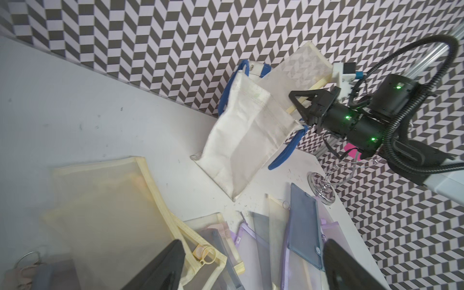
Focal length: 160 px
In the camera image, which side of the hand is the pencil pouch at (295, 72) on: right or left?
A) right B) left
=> A) right
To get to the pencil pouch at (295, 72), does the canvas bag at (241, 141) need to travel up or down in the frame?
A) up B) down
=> A) up
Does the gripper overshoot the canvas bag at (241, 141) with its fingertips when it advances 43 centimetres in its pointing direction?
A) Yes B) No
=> A) Yes
